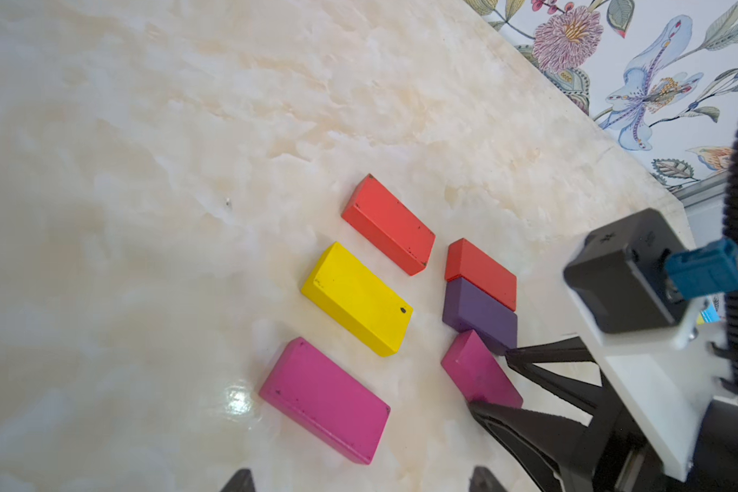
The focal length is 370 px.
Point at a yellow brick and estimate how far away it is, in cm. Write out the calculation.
Location: (343, 286)
Opposite edges: (316, 265), (404, 336)
Span in pixels = sqrt((404 - 316)^2 + (336 - 265)^2) = 113 px
Actual span ≈ 6.2 cm
Depth = focal length * actual span / span in pixels = 370 * 6.2 / 113 = 20.3 cm
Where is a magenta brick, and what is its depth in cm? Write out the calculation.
Location: (307, 388)
Opposite edges: (276, 363), (380, 438)
Span in pixels = sqrt((380 - 276)^2 + (438 - 363)^2) = 128 px
Actual span ≈ 6.2 cm
Depth = focal length * actual span / span in pixels = 370 * 6.2 / 128 = 17.9 cm
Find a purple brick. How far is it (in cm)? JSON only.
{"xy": [473, 311], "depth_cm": 24.2}
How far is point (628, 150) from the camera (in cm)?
65.5
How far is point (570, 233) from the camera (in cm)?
39.3
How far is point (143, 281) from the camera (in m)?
0.15
